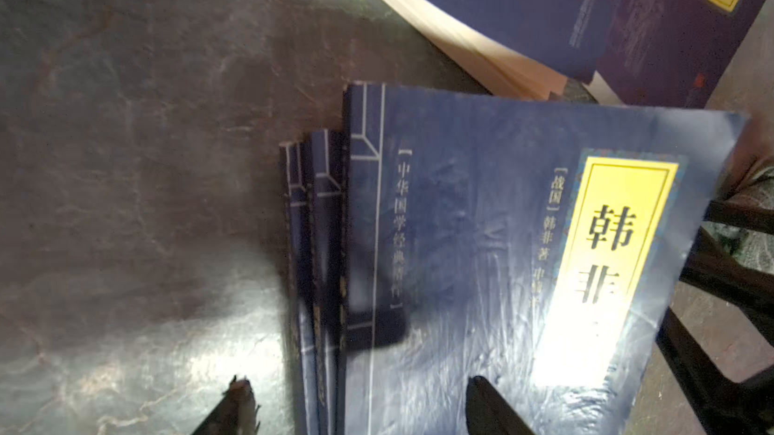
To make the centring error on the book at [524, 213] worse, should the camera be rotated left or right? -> Left.
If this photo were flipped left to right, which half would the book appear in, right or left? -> Left.
